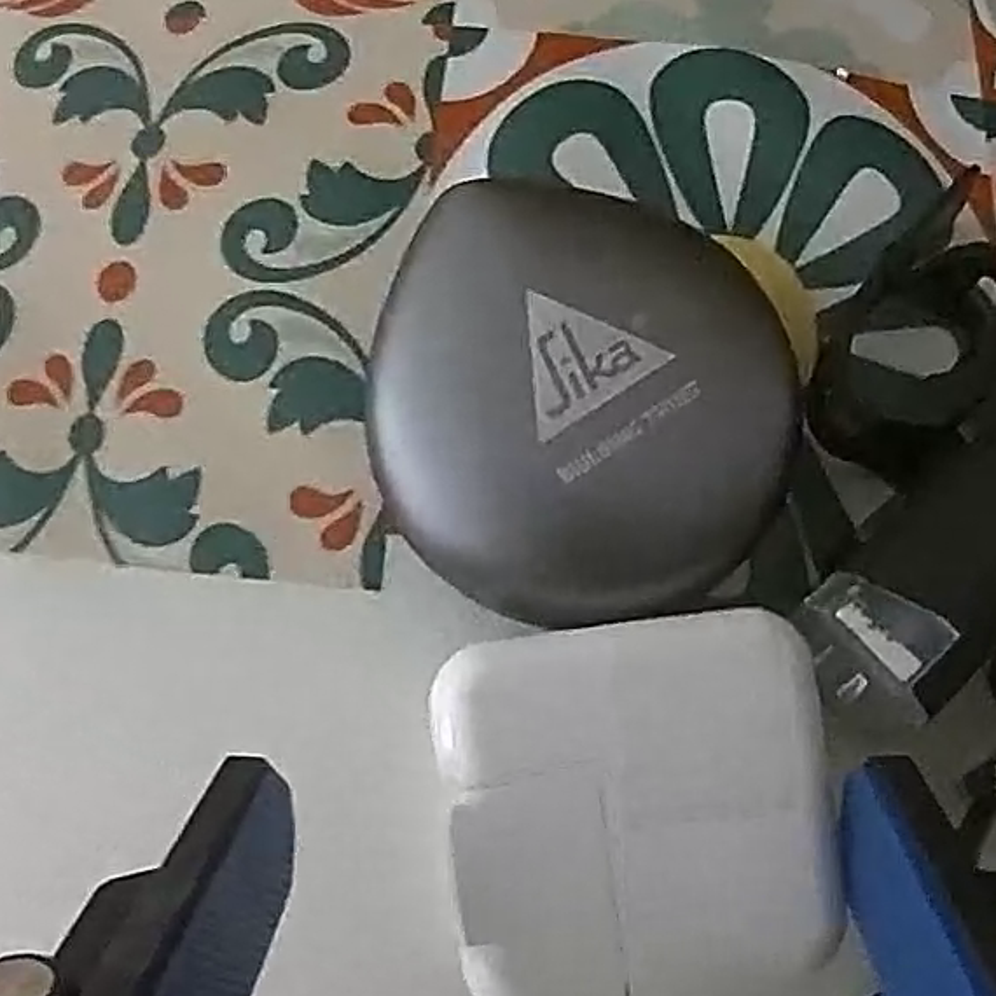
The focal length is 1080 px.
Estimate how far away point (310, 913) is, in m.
0.133
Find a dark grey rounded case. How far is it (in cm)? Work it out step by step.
Pixel: (579, 435)
Edge pixels: (374, 339), (783, 487)
Apparent size = √((783 − 374)² + (487 − 339)²) = 435 px
True size ≈ 5.2 cm
Distance from the camera = focal length × true size / apparent size = 1080 × 5.2 / 435 = 12.9 cm
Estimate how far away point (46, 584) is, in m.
0.139
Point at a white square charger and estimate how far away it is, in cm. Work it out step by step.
Pixel: (631, 837)
Edge pixels: (446, 843), (832, 793)
Apparent size = √((832 − 446)² + (843 − 793)²) = 389 px
True size ≈ 4.3 cm
Distance from the camera = focal length × true size / apparent size = 1080 × 4.3 / 389 = 11.9 cm
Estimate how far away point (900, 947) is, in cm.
9.3
